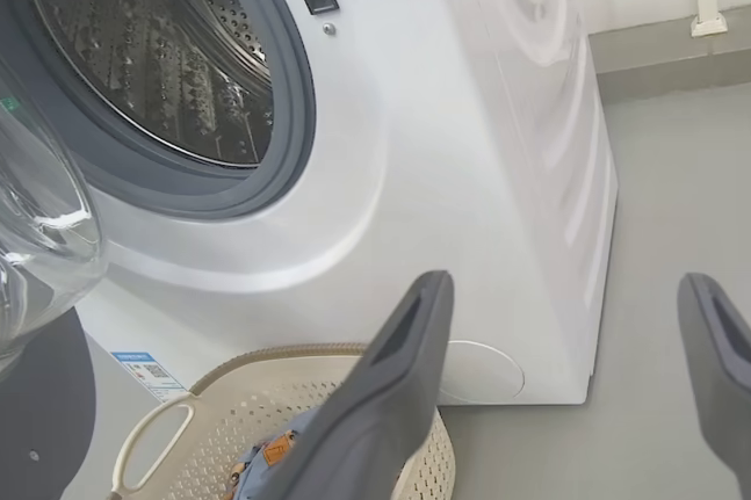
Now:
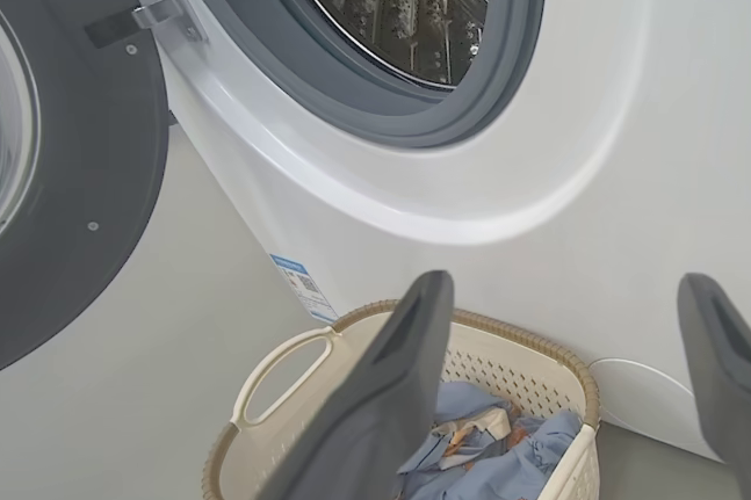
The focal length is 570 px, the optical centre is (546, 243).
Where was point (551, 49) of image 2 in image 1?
[326, 121]
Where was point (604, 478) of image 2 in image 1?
[457, 450]
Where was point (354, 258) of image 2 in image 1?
[198, 328]
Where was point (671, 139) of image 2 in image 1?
[421, 167]
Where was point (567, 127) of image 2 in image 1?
[352, 174]
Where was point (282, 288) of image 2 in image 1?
[124, 392]
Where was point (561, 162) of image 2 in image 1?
[355, 201]
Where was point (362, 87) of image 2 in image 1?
[178, 178]
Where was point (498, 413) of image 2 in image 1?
hidden
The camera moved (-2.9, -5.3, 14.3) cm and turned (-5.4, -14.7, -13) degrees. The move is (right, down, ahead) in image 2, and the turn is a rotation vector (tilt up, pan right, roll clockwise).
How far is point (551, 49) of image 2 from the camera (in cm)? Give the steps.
Same point in image 1: (326, 121)
Lens distortion: small
Corrected for the turn = (326, 121) rotated by (5.4, 14.7, 13) degrees = (515, 43)
Disparity in x = 515 − 551 = -36 px
Pixels from centre = 515 − 546 = -31 px
Depth = (focal length × move right − pixels from centre × move ahead) ÷ disparity = (570 × (-2.9) − (-31) × 14.3) ÷ (-36) = (-1653 − (-443.3)) ÷ (-36) = -1209.7 ÷ (-36) = 33.6 cm
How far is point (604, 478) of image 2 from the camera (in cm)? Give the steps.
Same point in image 1: (457, 450)
Lens distortion: small
Corrected for the turn = (457, 450) rotated by (5.4, 14.7, 13) degrees = (567, 381)
Disparity in y = 381 − 478 = -97 px
Pixels from centre = 381 − 243 = 138 px
Depth = (focal length × move down − pixels from centre × move ahead) ÷ disparity = (570 × (-5.3) − 138 × 14.3) ÷ (-97) = (-3021 − 1973.4) ÷ (-97) = -4994.4 ÷ (-97) = 51.5 cm
